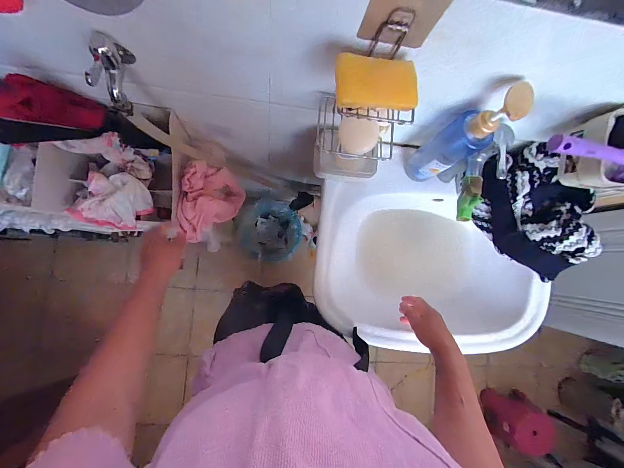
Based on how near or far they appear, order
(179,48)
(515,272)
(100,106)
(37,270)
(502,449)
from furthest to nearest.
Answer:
(502,449) → (37,270) → (515,272) → (100,106) → (179,48)

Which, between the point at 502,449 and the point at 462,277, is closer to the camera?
the point at 462,277

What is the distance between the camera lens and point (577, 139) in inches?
18.54

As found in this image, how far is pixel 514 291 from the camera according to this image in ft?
2.212

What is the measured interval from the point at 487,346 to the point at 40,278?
183.1 centimetres

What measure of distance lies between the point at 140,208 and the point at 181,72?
290 millimetres

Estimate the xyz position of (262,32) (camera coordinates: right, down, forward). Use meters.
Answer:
(-0.070, -0.284, 0.401)

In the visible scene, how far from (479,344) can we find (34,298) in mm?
1857

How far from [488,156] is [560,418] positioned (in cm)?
195.1

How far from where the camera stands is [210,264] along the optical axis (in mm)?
1324

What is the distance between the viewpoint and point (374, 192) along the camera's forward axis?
674 millimetres

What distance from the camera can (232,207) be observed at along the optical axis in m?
0.736

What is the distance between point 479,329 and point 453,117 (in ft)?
1.679

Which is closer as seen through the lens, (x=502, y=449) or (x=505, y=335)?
(x=505, y=335)

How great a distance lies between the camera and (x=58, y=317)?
139.4cm

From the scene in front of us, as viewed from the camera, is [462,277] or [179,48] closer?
[179,48]

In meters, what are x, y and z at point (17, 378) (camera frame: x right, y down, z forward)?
(-1.430, 0.702, 1.313)

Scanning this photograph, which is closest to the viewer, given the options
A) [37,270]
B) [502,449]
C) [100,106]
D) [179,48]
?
[179,48]

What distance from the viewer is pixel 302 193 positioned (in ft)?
3.536

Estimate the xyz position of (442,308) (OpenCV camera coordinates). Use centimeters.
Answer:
(34.8, 20.0, 75.8)

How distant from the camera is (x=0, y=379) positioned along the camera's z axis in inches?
50.42

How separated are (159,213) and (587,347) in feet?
7.233

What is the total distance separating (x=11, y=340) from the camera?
50.85 inches
